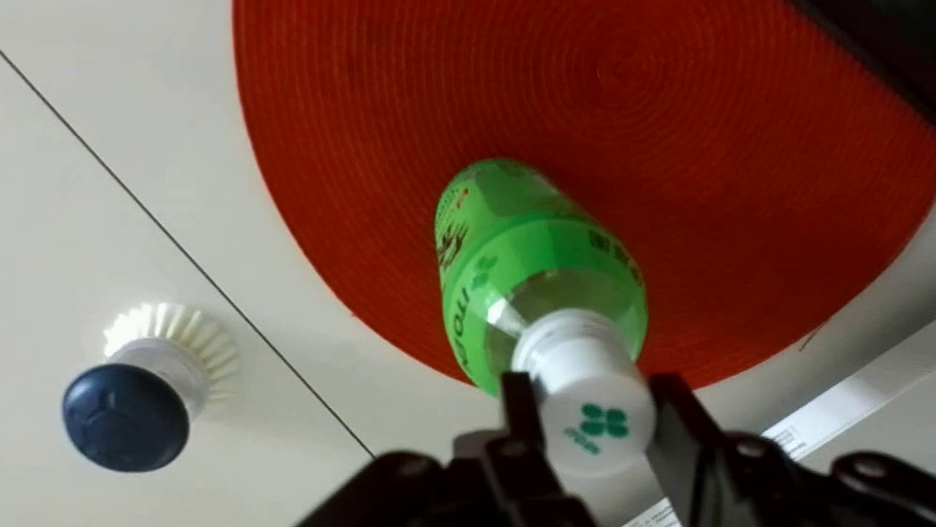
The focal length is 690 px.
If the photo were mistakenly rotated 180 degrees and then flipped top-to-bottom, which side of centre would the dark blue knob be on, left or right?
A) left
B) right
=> B) right
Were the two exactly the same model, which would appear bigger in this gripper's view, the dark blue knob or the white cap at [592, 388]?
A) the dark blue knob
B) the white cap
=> B) the white cap
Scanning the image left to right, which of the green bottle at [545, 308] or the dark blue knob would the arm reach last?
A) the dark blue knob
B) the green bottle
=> B) the green bottle
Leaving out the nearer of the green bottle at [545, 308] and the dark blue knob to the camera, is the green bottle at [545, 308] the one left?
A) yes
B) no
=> B) no
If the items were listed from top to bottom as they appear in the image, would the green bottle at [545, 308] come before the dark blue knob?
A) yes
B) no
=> A) yes
